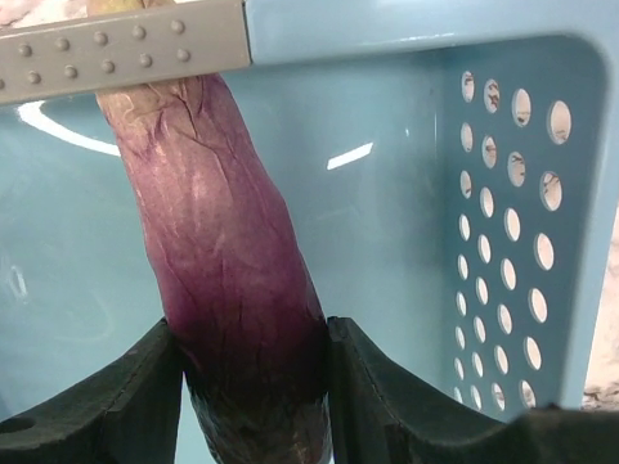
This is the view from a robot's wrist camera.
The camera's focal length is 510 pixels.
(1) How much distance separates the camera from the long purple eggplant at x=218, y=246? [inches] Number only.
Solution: 4.3
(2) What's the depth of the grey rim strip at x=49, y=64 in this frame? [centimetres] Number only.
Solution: 9.8
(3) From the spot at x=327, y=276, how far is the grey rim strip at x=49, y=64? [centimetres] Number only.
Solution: 14.3
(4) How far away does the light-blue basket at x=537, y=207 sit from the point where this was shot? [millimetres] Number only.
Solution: 148
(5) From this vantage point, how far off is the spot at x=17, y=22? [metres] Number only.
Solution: 0.183
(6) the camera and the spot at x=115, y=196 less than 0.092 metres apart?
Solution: Nope.
